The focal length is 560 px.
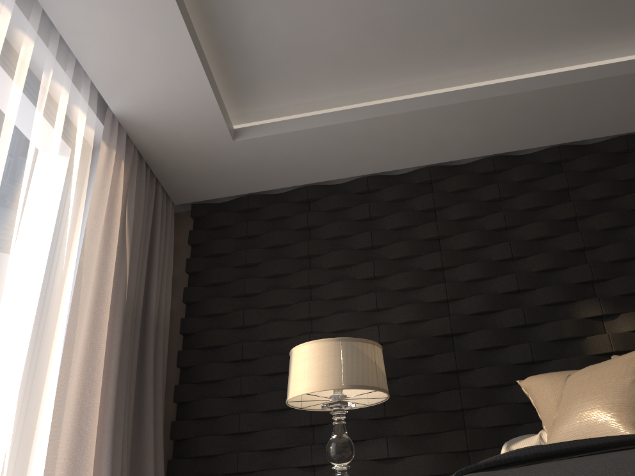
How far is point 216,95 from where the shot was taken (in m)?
2.97

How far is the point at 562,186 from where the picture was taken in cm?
319

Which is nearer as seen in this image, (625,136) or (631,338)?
(631,338)

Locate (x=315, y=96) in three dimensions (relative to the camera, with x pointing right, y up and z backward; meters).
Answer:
(-0.01, 0.80, -3.21)

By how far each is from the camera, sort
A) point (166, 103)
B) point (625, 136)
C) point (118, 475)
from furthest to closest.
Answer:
point (625, 136)
point (166, 103)
point (118, 475)

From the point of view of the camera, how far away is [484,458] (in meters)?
2.71

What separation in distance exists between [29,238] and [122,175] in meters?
0.82

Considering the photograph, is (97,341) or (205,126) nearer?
(97,341)

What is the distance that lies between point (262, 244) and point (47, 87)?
1521 mm

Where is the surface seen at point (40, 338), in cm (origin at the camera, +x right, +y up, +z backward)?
(-108, -40, -236)

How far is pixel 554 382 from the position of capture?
225 centimetres

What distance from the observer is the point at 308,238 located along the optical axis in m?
3.56

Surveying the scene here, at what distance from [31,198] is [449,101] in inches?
80.2

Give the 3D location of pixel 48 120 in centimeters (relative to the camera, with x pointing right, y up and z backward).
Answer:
(-113, 50, -253)

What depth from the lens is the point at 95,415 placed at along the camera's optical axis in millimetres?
2532

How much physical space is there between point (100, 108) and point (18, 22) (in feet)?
2.60

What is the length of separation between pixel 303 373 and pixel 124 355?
0.99 metres

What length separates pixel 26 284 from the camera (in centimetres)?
227

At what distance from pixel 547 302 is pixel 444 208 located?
0.84 meters

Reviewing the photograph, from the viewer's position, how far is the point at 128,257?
2.99 m

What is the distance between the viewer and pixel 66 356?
2491 mm

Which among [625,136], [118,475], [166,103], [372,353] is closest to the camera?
[372,353]

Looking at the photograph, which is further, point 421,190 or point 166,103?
point 421,190
